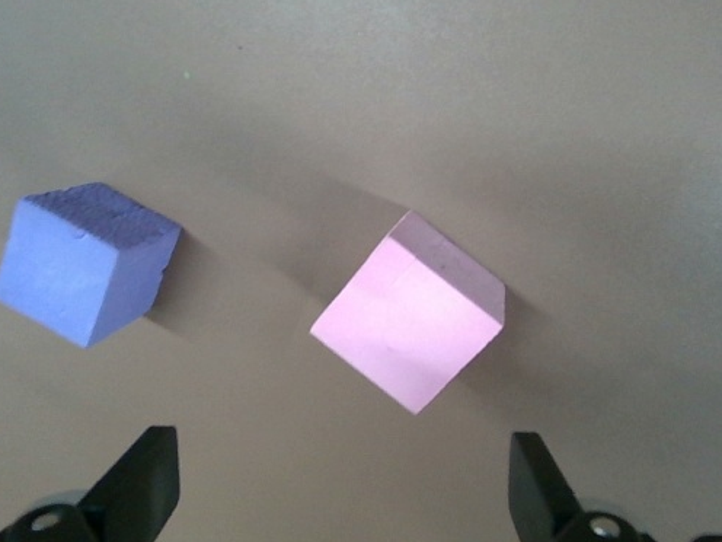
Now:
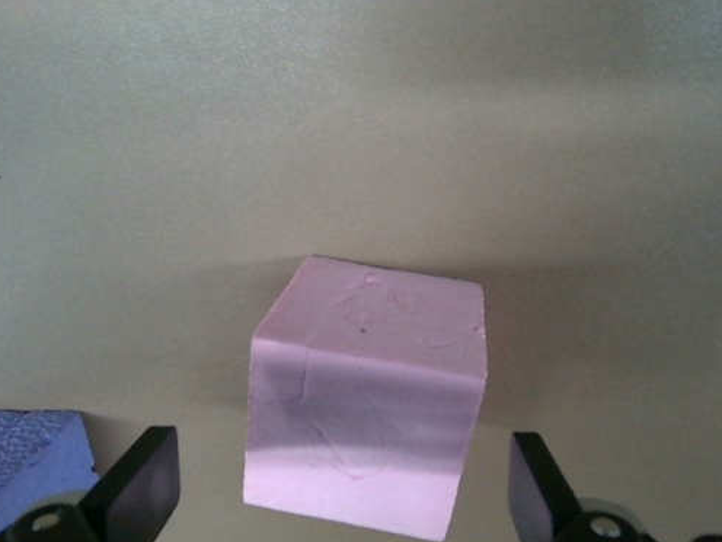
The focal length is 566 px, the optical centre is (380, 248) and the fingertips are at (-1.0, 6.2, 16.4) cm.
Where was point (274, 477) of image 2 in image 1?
[340, 324]
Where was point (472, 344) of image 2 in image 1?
[497, 308]
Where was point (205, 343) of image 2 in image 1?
[305, 227]
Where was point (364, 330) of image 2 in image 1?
[443, 267]
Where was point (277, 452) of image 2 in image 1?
[353, 310]
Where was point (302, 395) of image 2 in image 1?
[392, 283]
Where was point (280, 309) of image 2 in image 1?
[399, 228]
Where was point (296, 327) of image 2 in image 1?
[409, 243]
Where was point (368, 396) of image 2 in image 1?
[431, 304]
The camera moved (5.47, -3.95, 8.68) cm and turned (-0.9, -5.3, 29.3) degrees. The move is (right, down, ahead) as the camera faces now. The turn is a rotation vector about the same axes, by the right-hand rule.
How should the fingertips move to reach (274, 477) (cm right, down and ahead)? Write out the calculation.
Match in image 1: (340, 324)
Lens distortion: small
Without the rotation = (340, 324) rotated by (0.9, 5.3, -29.3) degrees = (430, 312)
Parallax in y = 312 - 477 = -165 px
Pixels from centre = 312 - 248 = 64 px
Depth = (focal length * move down - pixels from centre * move ahead) / parallax = (566 * (-3.95) - 64 * 8.68) / (-165) = (-2235.7 - 555.52) / (-165) = -2791.22 / (-165) = 16.9 cm
Right of the camera = (x - centre x) * depth / focal length = (274 - 380) * 16.9 / 566 = -3.2 cm
Down from the camera = (y - centre y) * depth / focal length = (477 - 248) * 16.9 / 566 = 6.8 cm
Offset = (right, down, depth) - fingertips = (-3.2, 6.8, 16.9) - (-1.0, 6.2, 16.4) = (-2.2, 0.6, 0.5) cm
Between the fingers? maybe
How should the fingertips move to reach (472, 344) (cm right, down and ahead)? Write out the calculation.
Match in image 1: (497, 308)
Lens distortion: small
Without the rotation = (497, 308) rotated by (0.9, 5.3, -29.3) degrees = (563, 221)
Parallax in y = 221 - 344 = -123 px
Pixels from centre = 221 - 248 = -27 px
Depth = (focal length * move down - pixels from centre * move ahead) / parallax = (566 * (-3.95) - (-27) * 8.68) / (-123) = (-2235.7 - (-234.36)) / (-123) = -2001.34 / (-123) = 16.3 cm
Right of the camera = (x - centre x) * depth / focal length = (472 - 380) * 16.3 / 566 = 2.6 cm
Down from the camera = (y - centre y) * depth / focal length = (344 - 248) * 16.3 / 566 = 2.8 cm
Offset = (right, down, depth) - fingertips = (2.6, 2.8, 16.3) - (-1.0, 6.2, 16.4) = (3.6, -3.4, -0.1) cm
Between the fingers? no
